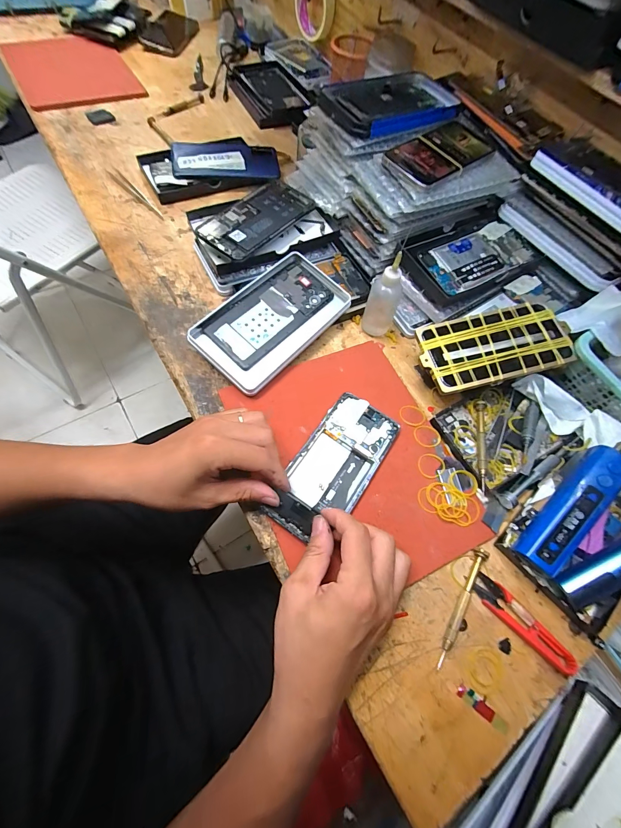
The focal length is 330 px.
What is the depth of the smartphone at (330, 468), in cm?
33.2
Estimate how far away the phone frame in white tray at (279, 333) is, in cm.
39.8
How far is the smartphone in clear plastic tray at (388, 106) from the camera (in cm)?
42.0
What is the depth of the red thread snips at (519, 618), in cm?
29.3
